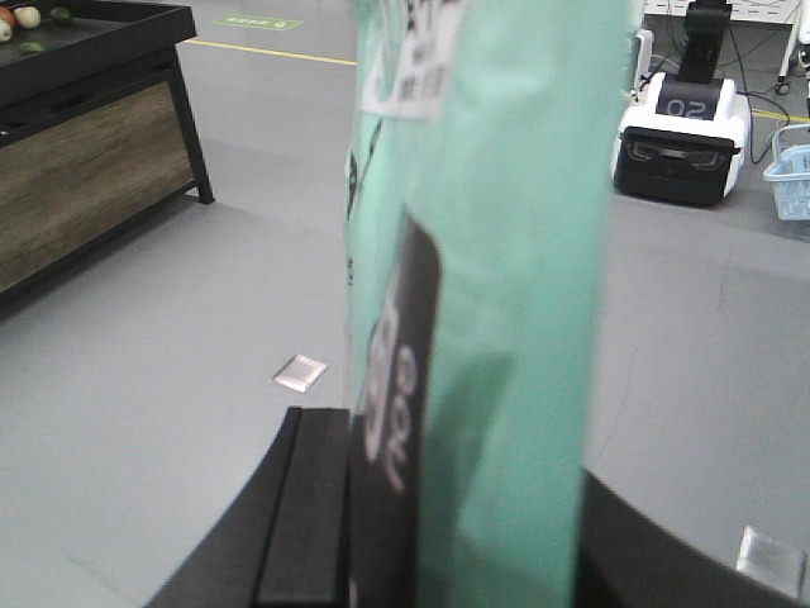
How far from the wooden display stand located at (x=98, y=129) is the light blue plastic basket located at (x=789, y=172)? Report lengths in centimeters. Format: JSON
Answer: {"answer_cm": 222.5}
